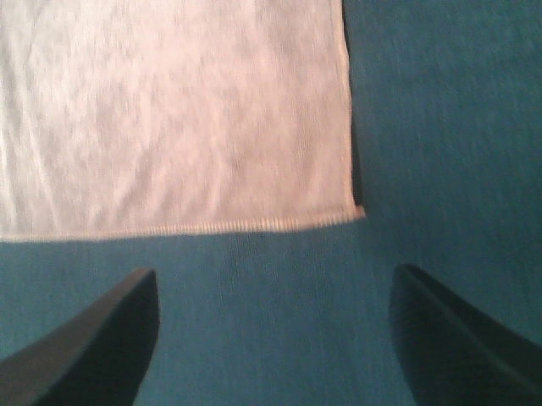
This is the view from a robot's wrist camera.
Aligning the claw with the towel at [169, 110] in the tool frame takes 2.4 inches left and 0.9 inches up.
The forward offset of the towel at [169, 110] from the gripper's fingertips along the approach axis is 6.7 inches.
